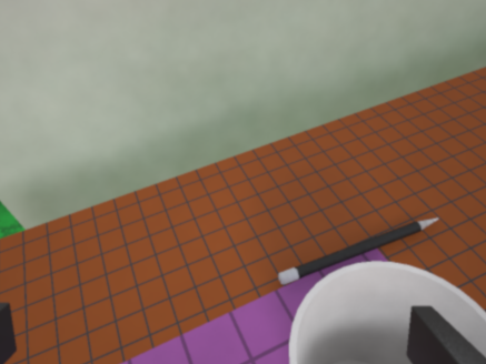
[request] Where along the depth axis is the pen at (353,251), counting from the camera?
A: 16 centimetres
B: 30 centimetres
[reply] B
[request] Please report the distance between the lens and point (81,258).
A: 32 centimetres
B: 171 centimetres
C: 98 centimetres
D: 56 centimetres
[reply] A
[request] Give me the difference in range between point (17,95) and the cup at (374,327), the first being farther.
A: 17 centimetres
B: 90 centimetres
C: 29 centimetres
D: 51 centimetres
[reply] C
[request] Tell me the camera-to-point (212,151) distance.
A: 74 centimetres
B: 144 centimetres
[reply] A
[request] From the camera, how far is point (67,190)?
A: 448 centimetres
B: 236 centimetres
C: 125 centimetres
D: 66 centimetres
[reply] D
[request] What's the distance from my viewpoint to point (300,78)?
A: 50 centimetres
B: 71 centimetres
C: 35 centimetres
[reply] B
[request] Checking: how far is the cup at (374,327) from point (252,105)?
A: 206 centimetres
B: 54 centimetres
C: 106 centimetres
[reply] B
